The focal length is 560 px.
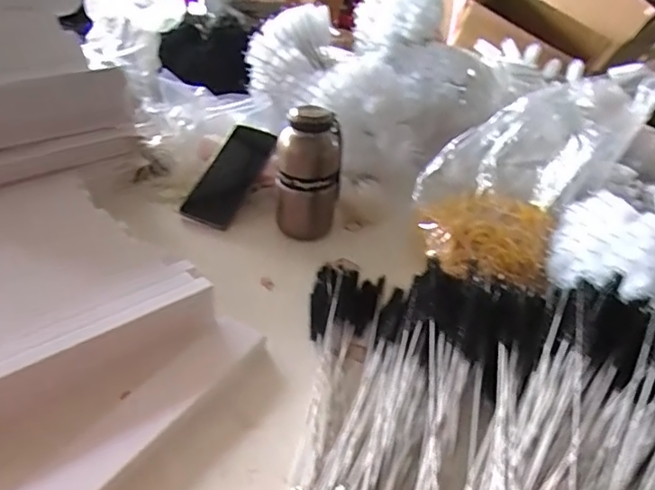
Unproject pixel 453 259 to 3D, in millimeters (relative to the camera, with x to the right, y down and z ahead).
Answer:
(143, 17, 632)

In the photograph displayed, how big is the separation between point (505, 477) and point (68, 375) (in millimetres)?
367

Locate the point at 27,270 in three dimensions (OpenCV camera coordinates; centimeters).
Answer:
(-33.7, 2.9, 62.6)

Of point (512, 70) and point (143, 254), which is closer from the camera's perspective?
point (143, 254)

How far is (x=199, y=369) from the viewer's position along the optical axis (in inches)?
19.89

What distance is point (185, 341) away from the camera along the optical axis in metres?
0.529

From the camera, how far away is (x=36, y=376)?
0.470 metres

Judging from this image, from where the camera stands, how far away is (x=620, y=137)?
0.595 meters

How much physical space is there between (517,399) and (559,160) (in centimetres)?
28.6

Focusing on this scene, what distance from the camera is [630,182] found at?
2.250ft

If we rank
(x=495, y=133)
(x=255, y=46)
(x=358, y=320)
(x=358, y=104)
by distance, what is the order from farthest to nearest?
(x=255, y=46)
(x=358, y=104)
(x=495, y=133)
(x=358, y=320)

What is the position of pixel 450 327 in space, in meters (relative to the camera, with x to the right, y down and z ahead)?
(0.113, 0.075, 0.508)

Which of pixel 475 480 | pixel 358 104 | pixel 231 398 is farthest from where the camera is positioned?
pixel 358 104

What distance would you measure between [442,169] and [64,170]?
501mm

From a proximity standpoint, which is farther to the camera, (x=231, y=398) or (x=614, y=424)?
(x=231, y=398)

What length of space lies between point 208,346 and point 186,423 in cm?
8.2

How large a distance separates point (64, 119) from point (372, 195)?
402mm

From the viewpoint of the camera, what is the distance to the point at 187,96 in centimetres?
86.5

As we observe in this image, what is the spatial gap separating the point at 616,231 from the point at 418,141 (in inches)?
13.65

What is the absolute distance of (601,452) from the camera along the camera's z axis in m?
0.389

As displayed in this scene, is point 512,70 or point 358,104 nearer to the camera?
point 358,104

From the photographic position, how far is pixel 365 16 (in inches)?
33.48

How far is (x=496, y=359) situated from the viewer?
0.471 m
